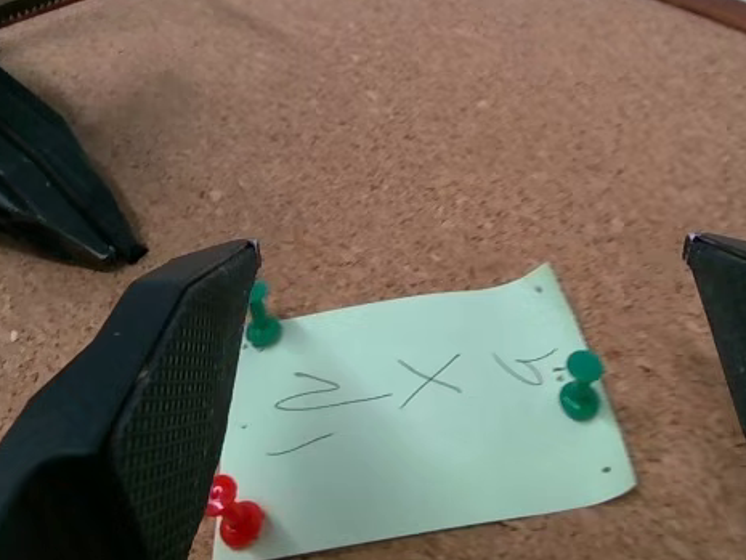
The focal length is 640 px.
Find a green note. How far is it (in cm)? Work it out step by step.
Location: (429, 417)
Edges: (384, 302), (425, 531)
Size in the image = √((425 − 384)² + (531 − 302)²) = 233 px
Physical size ≈ 4.9 cm
Distance from the camera = focal length × physical size / size in the image = 640 × 4.9 / 233 = 13.5 cm
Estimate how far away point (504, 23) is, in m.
0.236
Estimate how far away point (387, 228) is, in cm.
16.3
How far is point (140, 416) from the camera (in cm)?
6.1
